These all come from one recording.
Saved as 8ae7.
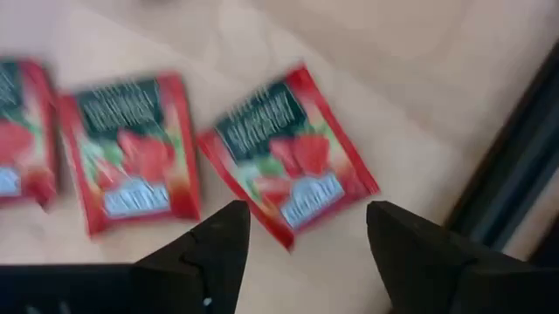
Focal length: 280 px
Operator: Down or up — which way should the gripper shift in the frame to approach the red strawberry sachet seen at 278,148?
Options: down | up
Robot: up
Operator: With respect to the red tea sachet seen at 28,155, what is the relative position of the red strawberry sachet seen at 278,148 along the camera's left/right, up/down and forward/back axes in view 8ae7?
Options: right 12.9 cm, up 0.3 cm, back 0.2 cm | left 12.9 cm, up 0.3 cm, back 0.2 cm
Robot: right 12.9 cm, up 0.3 cm, back 0.2 cm
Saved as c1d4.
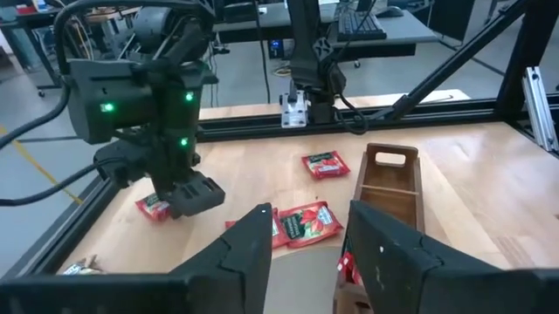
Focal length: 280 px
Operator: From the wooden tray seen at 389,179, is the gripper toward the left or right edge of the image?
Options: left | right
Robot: left
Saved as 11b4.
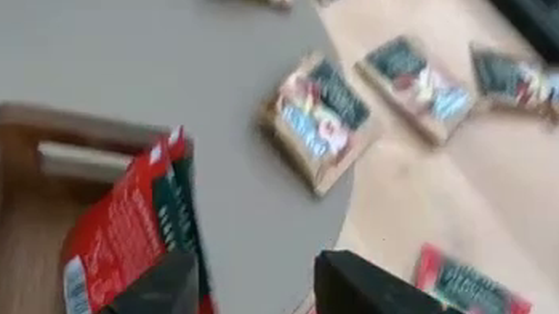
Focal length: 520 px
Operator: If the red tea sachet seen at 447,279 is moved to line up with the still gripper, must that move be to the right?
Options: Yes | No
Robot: No
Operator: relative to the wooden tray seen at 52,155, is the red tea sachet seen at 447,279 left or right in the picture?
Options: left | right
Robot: right
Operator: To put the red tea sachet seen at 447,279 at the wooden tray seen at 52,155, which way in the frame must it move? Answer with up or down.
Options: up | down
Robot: up
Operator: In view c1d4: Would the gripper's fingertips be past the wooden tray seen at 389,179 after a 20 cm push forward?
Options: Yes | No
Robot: No
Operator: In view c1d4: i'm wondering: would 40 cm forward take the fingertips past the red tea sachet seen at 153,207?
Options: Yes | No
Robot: Yes
